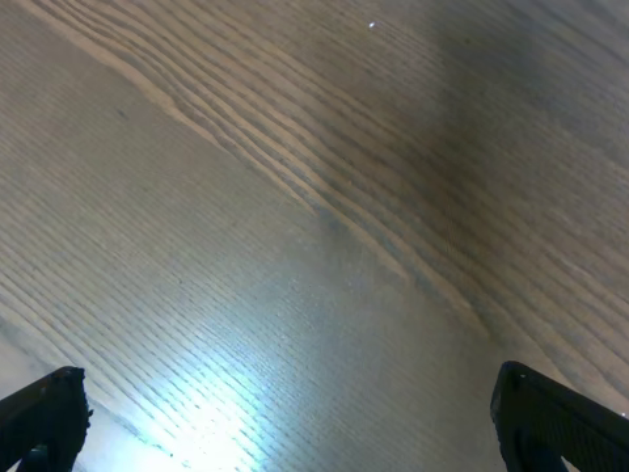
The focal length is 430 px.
(1) How far is the point at (125, 106) away from the point at (598, 88)?
Options: 49.8 centimeters | 77.4 centimeters | 32.1 centimeters | 120.2 centimeters
Solution: 32.1 centimeters
(2) Camera distance of the point at (333, 279)?
Options: 13.7 centimeters | 58.2 centimeters | 28.3 centimeters
Solution: 28.3 centimeters
(3) What is the distance between the camera and the point at (402, 89)?
Options: 29.3 centimeters | 103.1 centimeters | 55.0 centimeters | 193.5 centimeters
Solution: 29.3 centimeters
(4) Depth estimate for the point at (125, 106), please.
Options: 29.1 centimeters | 17.2 centimeters
Solution: 29.1 centimeters
(5) How far does the camera sit from the point at (598, 88)?
Options: 20.0 centimeters | 29.3 centimeters
Solution: 29.3 centimeters
(6) Need depth of the point at (72, 295) from the camera.
Options: 11.4 centimeters | 17.9 centimeters | 28.1 centimeters
Solution: 28.1 centimeters
(7) Estimate the camera's range to the point at (288, 384).
Options: 27.7 centimeters | 55.1 centimeters
Solution: 27.7 centimeters
(8) How far is it from the point at (288, 384) over to the point at (402, 89)?
Options: 14.4 centimeters | 21.1 centimeters | 31.0 centimeters
Solution: 21.1 centimeters
